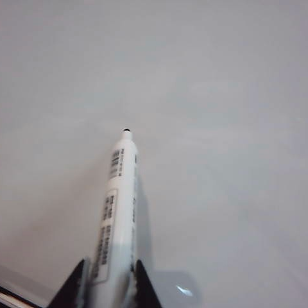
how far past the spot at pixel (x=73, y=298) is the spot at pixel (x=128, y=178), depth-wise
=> Something like 6.3 cm.
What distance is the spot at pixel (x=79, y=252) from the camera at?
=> Its depth is about 35.1 cm.
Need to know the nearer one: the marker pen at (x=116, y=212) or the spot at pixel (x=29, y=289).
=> The marker pen at (x=116, y=212) is closer.
